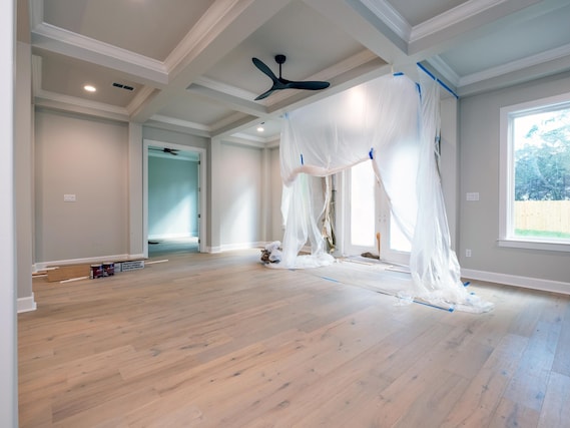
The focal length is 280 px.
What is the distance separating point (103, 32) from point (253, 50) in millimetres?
1614

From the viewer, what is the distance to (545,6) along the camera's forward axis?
2.20m

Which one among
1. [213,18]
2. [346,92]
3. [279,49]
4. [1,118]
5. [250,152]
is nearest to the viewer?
[1,118]

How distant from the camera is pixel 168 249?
704cm

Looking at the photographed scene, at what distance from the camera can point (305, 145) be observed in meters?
4.26

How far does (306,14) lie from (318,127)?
5.18 feet

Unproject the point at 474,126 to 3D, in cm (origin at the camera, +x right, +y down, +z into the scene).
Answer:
(268, -123, 386)

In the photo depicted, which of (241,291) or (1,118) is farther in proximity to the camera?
(241,291)

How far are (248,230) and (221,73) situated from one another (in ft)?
13.5

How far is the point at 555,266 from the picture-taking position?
3294mm

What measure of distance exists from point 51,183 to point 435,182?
5934mm

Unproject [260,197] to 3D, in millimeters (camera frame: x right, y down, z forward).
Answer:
(-643, -433, 7466)

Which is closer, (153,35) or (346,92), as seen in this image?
(153,35)

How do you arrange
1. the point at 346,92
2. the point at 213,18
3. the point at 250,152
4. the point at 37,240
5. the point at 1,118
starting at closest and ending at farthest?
the point at 1,118 → the point at 213,18 → the point at 346,92 → the point at 37,240 → the point at 250,152

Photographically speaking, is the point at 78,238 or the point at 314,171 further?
the point at 78,238

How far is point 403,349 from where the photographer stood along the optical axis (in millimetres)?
1984

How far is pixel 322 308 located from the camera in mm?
2802

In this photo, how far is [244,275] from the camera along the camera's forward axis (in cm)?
419

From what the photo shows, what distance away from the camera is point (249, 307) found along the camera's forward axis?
2827mm

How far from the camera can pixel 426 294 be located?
3.04 m

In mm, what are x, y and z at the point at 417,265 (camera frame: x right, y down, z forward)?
(1541, 594, 3190)

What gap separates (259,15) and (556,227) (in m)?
4.13

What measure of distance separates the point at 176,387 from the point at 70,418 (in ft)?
1.56
